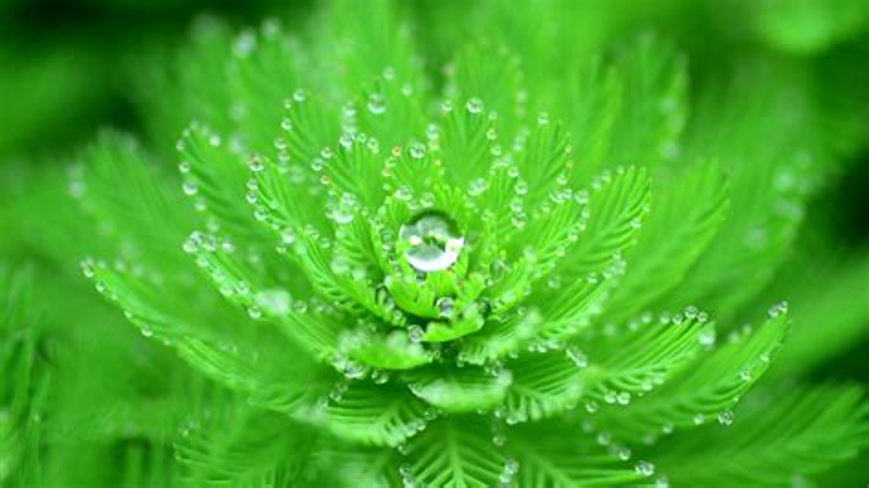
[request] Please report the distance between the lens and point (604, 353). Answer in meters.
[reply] Its depth is about 0.127 m.
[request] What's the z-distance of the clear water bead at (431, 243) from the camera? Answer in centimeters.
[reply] About 12.1 cm from the camera.
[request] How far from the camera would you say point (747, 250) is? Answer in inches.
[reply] About 5.5 in from the camera.
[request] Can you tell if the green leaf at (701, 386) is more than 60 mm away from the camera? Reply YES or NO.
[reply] YES
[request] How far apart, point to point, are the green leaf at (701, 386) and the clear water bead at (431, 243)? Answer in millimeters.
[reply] Estimated: 25 mm.
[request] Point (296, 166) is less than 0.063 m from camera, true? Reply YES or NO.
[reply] NO
